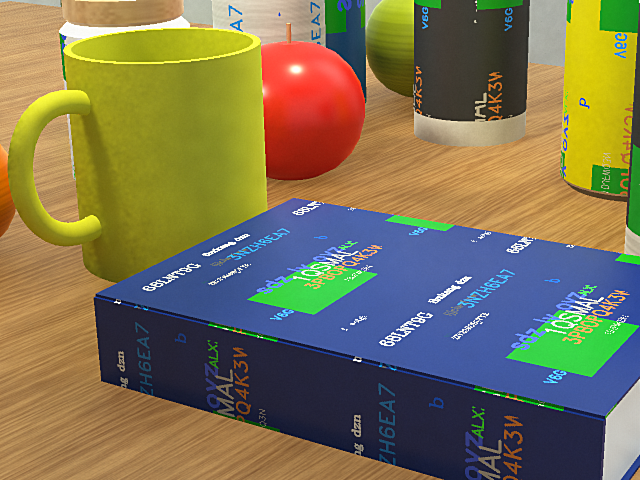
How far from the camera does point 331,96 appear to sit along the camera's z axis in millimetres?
625

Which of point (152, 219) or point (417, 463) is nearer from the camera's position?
point (417, 463)

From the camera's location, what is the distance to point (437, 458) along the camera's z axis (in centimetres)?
36.5

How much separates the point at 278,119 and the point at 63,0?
12.4 centimetres

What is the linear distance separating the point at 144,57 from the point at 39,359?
0.171 metres

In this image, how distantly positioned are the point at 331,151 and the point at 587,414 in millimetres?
322

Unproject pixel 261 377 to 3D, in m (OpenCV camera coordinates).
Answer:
(-0.019, 0.044, 0.393)

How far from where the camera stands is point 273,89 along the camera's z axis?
0.620 metres

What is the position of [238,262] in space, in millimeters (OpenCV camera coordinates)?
(-30, 8, 450)

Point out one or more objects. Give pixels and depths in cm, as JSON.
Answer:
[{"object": "mug", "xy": [150, 145], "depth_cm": 49.8}]

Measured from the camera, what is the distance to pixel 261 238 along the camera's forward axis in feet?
1.557

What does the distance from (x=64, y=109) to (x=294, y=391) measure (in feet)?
0.574

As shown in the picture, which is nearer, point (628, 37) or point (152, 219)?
point (152, 219)

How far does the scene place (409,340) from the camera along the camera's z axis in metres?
0.381

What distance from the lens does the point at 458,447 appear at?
1.179 ft

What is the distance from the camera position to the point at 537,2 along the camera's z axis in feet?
11.555

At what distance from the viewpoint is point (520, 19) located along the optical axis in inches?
27.72

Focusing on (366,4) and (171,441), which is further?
(366,4)
